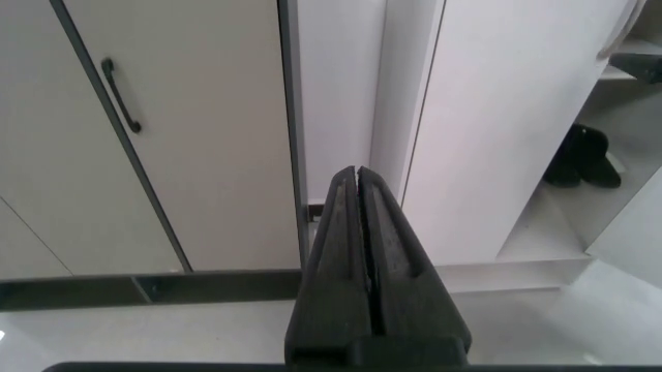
Depth of the point at (193, 23) from the viewer? Answer: 41.5 centimetres.
How far does the point at (169, 352) lie from the point of view of this shot? Answer: 75.4 centimetres.
Please verify whether the lens is less than 40 centimetres from the point at (237, 203). Reply YES or NO. Answer: NO.
Does the point at (577, 156) fall at a range of less than 40 centimetres from the camera? Reply YES or NO. Answer: NO.
Estimate the extra distance from the camera to the point at (373, 112) compared with the point at (402, 169). Answer: 23.5 centimetres.
Let me know whether the point at (42, 275) is farther from the camera than 49 centimetres. Reply YES or NO. Answer: YES.
